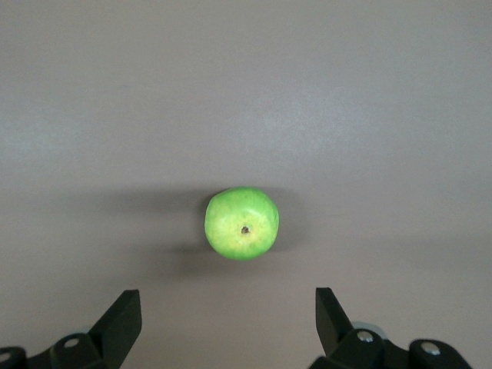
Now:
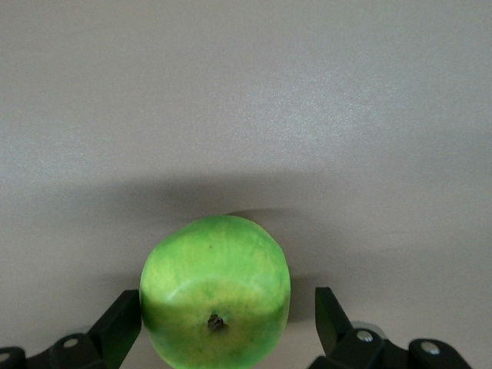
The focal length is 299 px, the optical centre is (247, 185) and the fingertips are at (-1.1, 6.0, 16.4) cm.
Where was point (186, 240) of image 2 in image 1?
[233, 193]
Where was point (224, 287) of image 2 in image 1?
[251, 213]
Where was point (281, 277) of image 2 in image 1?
[275, 215]
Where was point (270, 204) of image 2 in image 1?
[271, 183]
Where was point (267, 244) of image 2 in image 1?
[270, 200]
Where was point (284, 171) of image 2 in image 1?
[280, 167]
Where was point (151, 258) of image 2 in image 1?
[214, 201]
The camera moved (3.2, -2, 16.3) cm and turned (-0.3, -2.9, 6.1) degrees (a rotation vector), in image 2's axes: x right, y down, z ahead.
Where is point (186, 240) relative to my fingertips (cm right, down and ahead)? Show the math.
Match in image 1: (233, 193)
Lens distortion: small
With the camera's turn undone = (233, 193) rotated by (0.3, 2.9, -6.1) degrees = (249, 192)
Parallax in x = 249 − 186 = 63 px
Pixels from centre = 249 − 247 = 2 px
Depth = (focal length × move right − pixels from centre × move ahead) ÷ parallax = (299 × 3.2 − 2 × 16.3) ÷ 63 = (956.8 − 32.6) ÷ 63 = 924.2 ÷ 63 = 14.7 cm
Right of the camera = (x − centre x) × depth ÷ focal length = (186 − 247) × 14.7 ÷ 299 = -3.0 cm
Down from the camera = (y − centre y) × depth ÷ focal length = (240 − 185) × 14.7 ÷ 299 = 2.7 cm
Offset = (right, down, depth) − fingertips = (-3.0, 2.7, 14.7) − (-1.1, 6.0, 16.4) = (-1.9, -3.3, -1.7) cm
If I closed now, would that point be between the fingertips? no
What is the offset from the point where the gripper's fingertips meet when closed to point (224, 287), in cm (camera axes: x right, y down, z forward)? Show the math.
Match in image 1: (251, 213)
Lens distortion: small
With the camera's turn undone = (251, 213) rotated by (0.3, 2.9, -6.1) degrees = (269, 210)
Parallax in y = 210 − 287 = -77 px
Pixels from centre = 210 − 185 = 25 px
Depth = (focal length × move down − pixels from centre × move ahead) ÷ parallax = (299 × (-2) − 25 × 16.3) ÷ (-77) = (-598 − 407.5) ÷ (-77) = -1005.5 ÷ (-77) = 13.1 cm
Right of the camera = (x − centre x) × depth ÷ focal length = (224 − 247) × 13.1 ÷ 299 = -1.0 cm
Down from the camera = (y − centre y) × depth ÷ focal length = (287 − 185) × 13.1 ÷ 299 = 4.5 cm
Offset = (right, down, depth) − fingertips = (-1.0, 4.5, 13.1) − (-1.1, 6.0, 16.4) = (0.1, -1.5, -3.3) cm
If I closed now, would that point be between the fingertips? no
